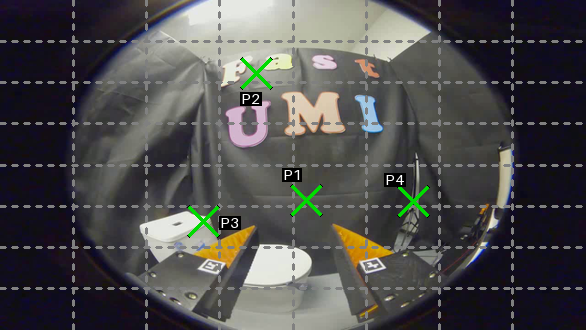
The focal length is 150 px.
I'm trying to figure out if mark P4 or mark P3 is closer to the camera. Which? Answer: mark P3
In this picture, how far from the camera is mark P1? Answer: about 81.4 centimeters
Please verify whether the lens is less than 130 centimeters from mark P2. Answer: yes
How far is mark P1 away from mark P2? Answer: about 107.0 centimeters
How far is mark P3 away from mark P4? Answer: about 125.6 centimeters
